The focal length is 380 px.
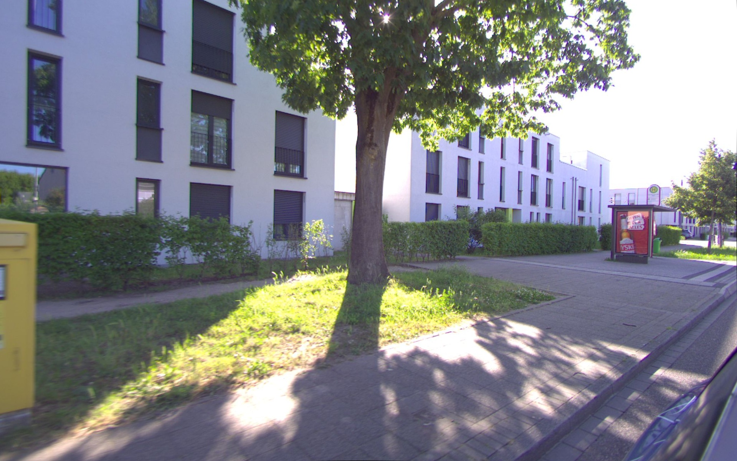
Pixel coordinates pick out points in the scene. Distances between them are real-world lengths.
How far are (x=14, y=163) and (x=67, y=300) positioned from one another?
19.6 feet

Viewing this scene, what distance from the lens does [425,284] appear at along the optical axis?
24.2ft

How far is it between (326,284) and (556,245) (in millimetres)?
15392

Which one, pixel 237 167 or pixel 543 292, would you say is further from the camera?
pixel 237 167

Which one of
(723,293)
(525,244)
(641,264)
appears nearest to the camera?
(723,293)

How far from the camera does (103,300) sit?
19.7ft

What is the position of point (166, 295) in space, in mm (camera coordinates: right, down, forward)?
(-3375, 1134, 6515)

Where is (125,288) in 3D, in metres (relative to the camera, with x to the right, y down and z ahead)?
(-4.44, 1.11, 7.11)

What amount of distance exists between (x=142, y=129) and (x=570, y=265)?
45.5 ft

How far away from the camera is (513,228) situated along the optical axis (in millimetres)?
16286

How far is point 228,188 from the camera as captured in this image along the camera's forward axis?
1315 centimetres

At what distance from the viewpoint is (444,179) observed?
21403 millimetres

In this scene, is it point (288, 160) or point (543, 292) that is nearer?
point (543, 292)

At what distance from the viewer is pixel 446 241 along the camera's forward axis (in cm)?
1365

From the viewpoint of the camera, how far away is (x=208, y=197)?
12.7 m

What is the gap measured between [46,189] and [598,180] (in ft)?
149

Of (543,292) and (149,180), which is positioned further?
(149,180)

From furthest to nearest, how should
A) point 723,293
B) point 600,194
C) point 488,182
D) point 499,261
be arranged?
point 600,194
point 488,182
point 499,261
point 723,293

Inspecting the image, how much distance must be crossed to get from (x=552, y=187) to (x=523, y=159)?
6217 millimetres

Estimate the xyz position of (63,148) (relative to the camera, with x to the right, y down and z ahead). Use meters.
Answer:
(-7.75, -1.93, 9.86)

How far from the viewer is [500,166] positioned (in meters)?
25.8

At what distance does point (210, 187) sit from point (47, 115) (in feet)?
14.7

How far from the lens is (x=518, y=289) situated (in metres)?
7.69
